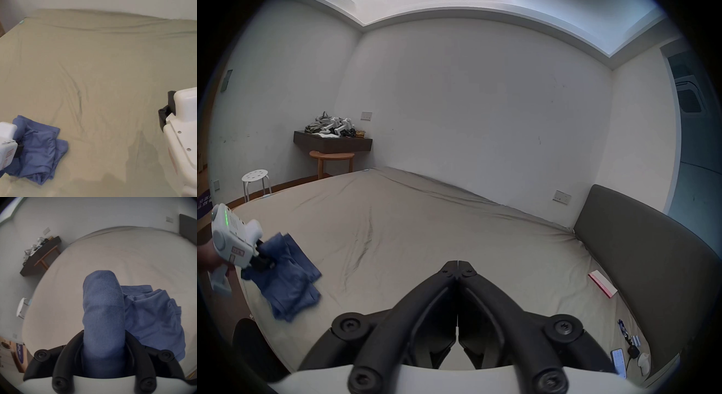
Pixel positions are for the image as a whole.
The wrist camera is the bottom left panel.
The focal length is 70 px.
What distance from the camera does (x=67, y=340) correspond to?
0.163 m

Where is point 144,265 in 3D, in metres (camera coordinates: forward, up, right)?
(0.215, 0.112, 0.165)

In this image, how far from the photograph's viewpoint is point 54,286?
1.061ft

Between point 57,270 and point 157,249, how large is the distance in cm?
62.5

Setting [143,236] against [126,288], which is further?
[143,236]

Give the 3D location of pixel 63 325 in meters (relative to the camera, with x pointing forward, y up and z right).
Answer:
(0.193, -0.089, -0.108)

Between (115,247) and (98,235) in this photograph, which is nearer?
(115,247)

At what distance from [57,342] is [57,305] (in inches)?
5.15

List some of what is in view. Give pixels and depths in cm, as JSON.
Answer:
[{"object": "shirt", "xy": [154, 323], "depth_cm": 11.5}]

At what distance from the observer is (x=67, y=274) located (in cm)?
33.6

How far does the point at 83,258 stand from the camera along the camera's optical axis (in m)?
0.376

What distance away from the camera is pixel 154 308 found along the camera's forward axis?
0.123m

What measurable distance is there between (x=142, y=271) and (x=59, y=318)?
1.029 ft

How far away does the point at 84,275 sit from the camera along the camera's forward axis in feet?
0.926

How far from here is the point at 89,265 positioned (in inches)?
12.28

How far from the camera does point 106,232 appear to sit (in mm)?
660

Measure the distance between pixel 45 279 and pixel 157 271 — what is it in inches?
26.07

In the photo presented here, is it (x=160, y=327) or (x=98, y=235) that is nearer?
(x=160, y=327)
